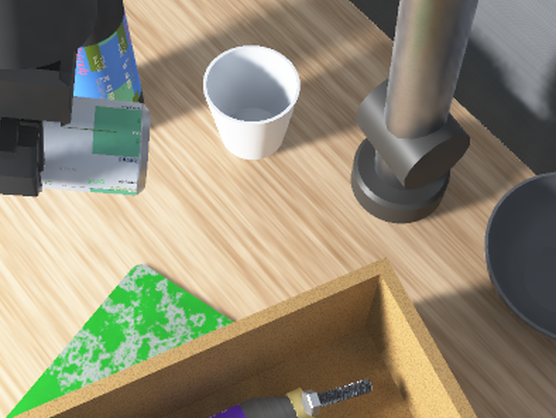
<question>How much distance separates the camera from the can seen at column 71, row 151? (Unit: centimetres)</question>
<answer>around 46.6 centimeters</answer>
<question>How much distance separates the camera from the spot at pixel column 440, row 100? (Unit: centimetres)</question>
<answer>around 67.6 centimeters</answer>
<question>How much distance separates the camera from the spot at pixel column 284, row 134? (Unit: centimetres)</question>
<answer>around 84.5 centimeters</answer>
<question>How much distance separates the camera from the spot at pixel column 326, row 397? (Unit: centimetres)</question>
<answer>around 68.3 centimeters</answer>
